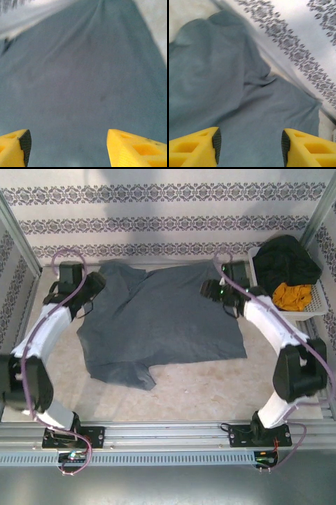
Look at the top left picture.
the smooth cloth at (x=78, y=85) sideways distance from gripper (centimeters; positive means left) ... -2
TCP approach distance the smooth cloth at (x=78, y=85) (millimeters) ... 190
